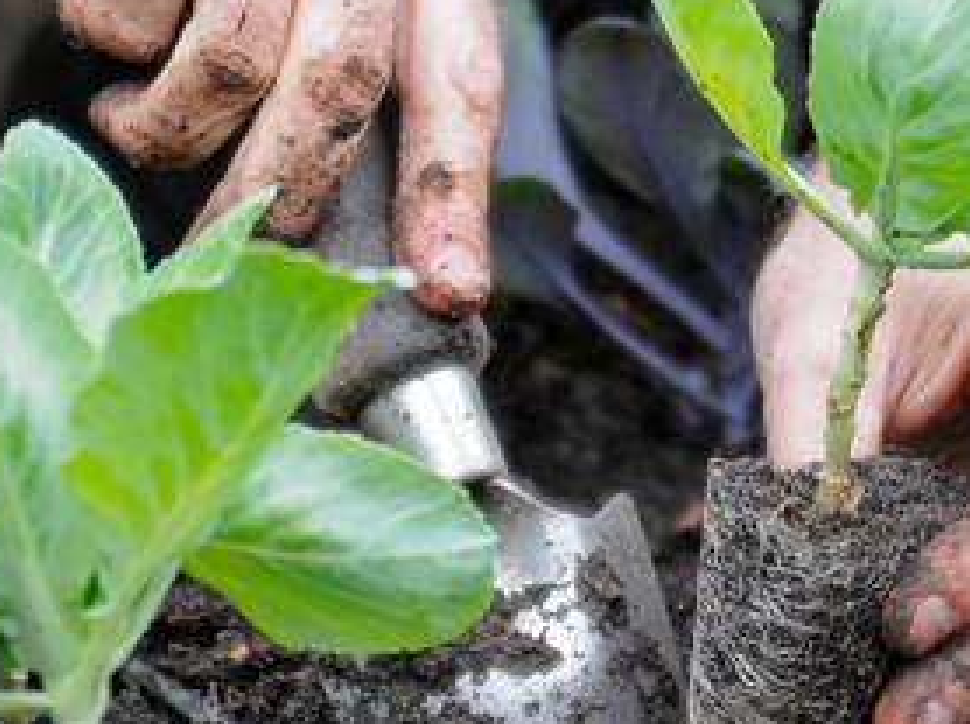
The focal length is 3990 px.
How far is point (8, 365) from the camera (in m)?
0.635
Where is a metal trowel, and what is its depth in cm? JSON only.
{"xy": [523, 690], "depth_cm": 84.2}
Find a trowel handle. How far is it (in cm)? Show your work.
Location: (390, 313)
Edge pixels: (362, 134), (432, 463)
Apparent span = √((432 - 362)² + (463 - 134)²) = 336 px
True span ≈ 7.1 cm
Depth = focal length × true span / apparent span = 3990 × 7.1 / 336 = 84.3 cm
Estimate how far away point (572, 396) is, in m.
1.081
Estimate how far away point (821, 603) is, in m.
0.785
